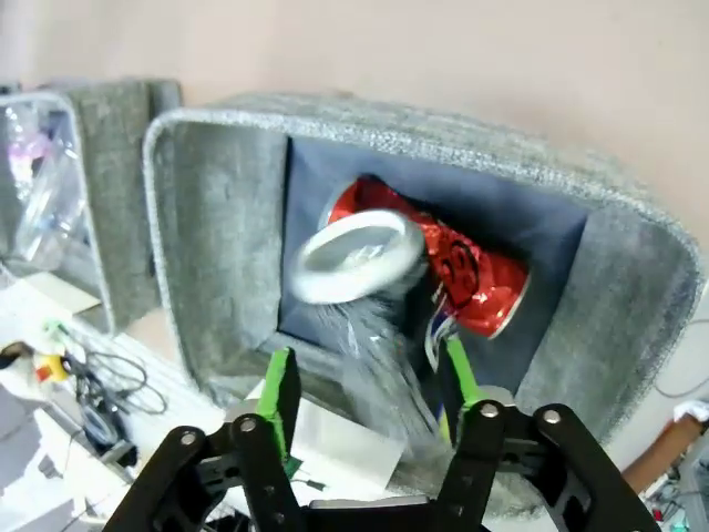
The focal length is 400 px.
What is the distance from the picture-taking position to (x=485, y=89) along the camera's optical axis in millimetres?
227

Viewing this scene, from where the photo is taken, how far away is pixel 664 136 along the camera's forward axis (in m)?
0.194

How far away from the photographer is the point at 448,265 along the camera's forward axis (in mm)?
227

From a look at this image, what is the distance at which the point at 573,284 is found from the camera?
236 millimetres

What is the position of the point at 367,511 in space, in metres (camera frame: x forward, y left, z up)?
(0.075, -0.003, -0.050)

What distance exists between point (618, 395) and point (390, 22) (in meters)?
0.262

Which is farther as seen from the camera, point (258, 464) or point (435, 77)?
point (435, 77)

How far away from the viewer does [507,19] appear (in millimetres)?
204

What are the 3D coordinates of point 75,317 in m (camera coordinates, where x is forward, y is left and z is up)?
(0.336, 0.278, -0.044)

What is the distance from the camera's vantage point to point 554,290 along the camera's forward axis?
24.9 cm

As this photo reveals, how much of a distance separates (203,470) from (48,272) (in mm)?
458

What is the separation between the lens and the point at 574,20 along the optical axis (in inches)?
7.44

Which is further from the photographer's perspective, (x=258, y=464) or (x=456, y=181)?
(x=456, y=181)

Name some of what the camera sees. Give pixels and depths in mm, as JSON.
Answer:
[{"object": "red can", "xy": [478, 277], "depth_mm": 220}, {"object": "basket", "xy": [222, 222], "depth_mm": 277}]

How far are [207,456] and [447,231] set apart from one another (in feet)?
0.585

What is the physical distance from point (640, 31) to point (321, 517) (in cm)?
29.4

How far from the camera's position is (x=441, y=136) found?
0.156 metres

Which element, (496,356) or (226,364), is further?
(226,364)
